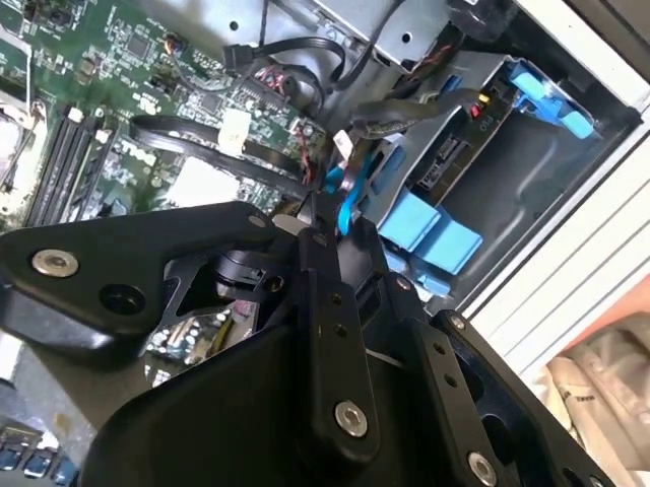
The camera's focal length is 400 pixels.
- Give the depth of the surface at (406, 327) relative to the camera. [centimetres] Just the number.
= 9.7
- How far does the surface at (407, 18) lie from the point of view of this shot? [centimetres] Just the number.
= 21.1
- What is the depth value of the surface at (521, 299)? [centimetres] Just the number.
= 43.4
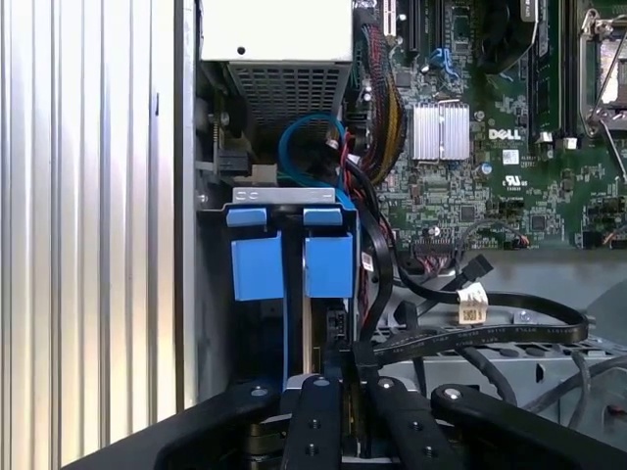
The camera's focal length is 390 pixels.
- Give the depth of the surface at (483, 231) relative to the camera. [centimetres] Just the number.
= 30.6
- How far does the surface at (54, 415) lie from the point of view of this shot? [centimetres] Just the number.
= 31.4
- What is the depth value of the surface at (274, 207)? [centimetres] Just the number.
= 16.8
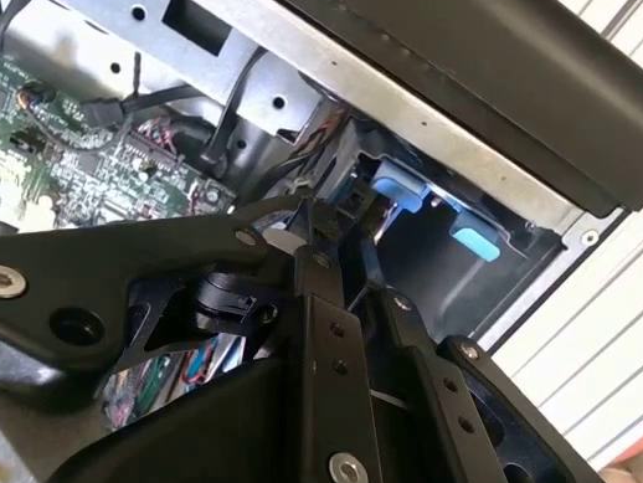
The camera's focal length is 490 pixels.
- Give the depth of the surface at (89, 203) relative to the camera. [centimetres] Just the number.
= 30.0
- How far does the surface at (468, 112) lie from the point of view of this shot? [centimetres] Just the number.
= 13.0
- What is the depth value of the surface at (135, 210)? [centimetres] Just the number.
= 30.1
